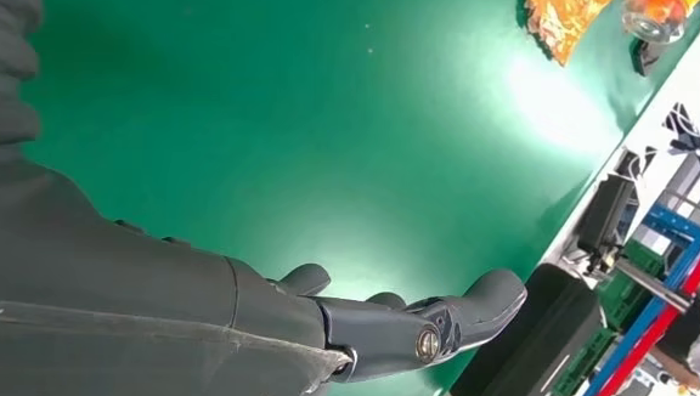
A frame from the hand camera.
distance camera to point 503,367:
770 mm
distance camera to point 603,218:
804 mm
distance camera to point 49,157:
227 mm
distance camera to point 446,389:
802 mm
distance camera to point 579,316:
771 mm
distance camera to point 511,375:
767 mm
